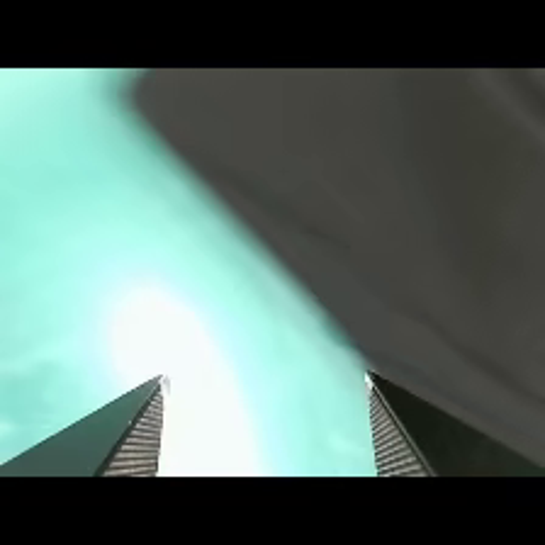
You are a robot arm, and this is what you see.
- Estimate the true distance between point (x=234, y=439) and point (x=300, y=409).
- around 5.3 centimeters
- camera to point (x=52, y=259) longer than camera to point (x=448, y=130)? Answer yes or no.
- yes
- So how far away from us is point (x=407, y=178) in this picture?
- around 37.0 centimeters
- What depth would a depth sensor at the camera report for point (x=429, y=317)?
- around 37.3 centimeters
